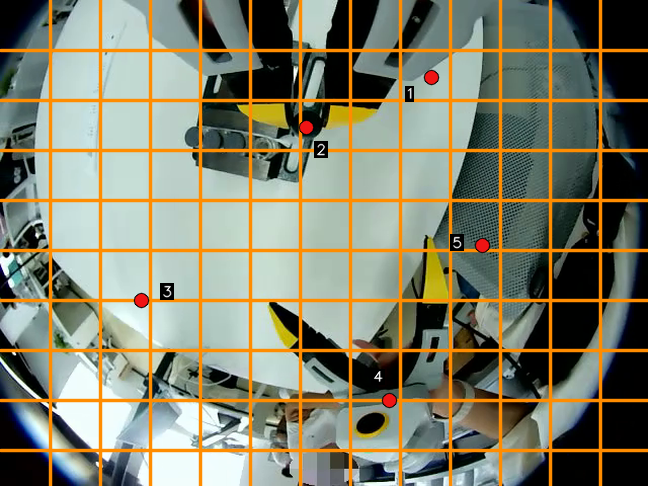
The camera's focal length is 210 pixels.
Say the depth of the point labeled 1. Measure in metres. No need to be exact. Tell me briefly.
Maybe 0.17 m.
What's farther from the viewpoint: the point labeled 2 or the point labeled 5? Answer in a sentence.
That's the point labeled 5.
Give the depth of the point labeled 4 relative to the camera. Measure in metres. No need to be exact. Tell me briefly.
Depth: 0.13 m.
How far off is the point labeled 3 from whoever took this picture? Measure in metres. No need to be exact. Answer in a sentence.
Its depth is about 0.35 m.
